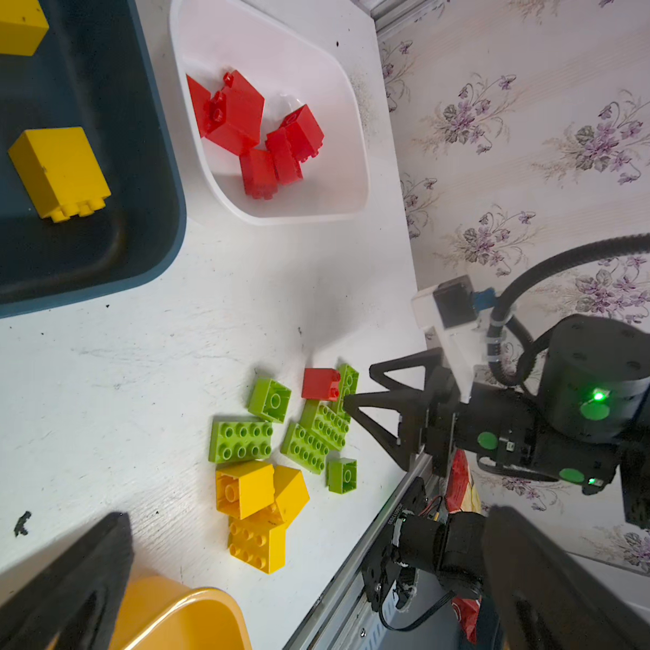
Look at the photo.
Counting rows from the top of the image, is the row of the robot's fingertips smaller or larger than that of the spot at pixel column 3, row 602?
Smaller.
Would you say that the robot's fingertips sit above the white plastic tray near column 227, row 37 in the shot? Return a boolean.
False.
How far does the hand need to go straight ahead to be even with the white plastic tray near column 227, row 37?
Approx. 32 centimetres.
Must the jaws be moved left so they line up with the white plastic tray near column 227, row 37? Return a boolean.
True
